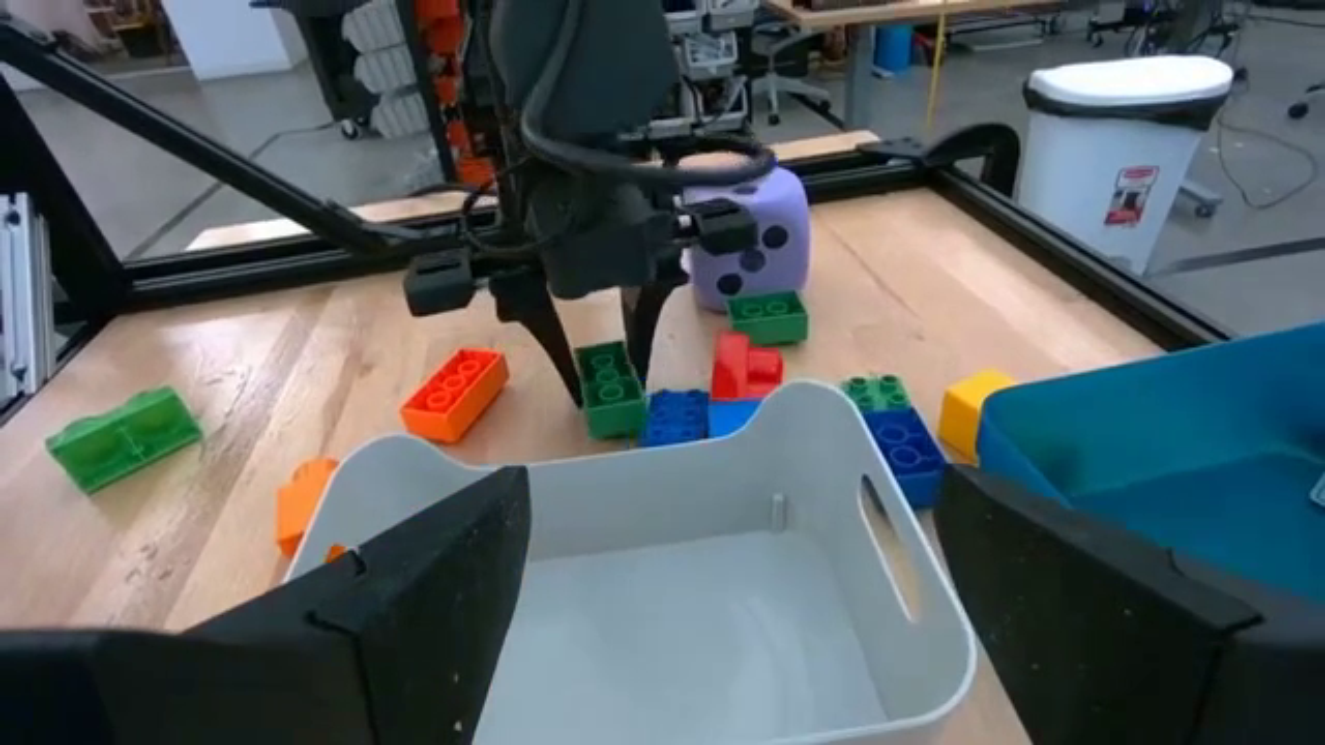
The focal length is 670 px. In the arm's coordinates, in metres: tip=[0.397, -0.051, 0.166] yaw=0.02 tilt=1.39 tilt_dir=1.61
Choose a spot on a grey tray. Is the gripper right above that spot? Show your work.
Grey tray: pixel (684, 559)
Going straight down, the gripper lands: below the image
Error right in the image ≈ -0.018 m
Error up in the image ≈ 0.127 m
Image right, in the arm's axes = (cos(yaw), sin(yaw)) = (cos(0.02), sin(0.02)) = (1.000, 0.020)
Image up, in the arm's axes = (-sin(yaw), cos(yaw)) = (-0.020, 1.000)
Move = error right · image right + error up · image up = -0.018 · (1.000, 0.020) + 0.127 · (-0.020, 1.000) = (-0.021, 0.127) m
New position = tip + move = (0.397, -0.051) + (-0.021, 0.127) = (0.376, 0.076) m
Length of the move = √((-0.021)² + 0.127²) = 0.129 m
Lined up (within 0.02 m)? 0.129 ≥ 0.02, so no
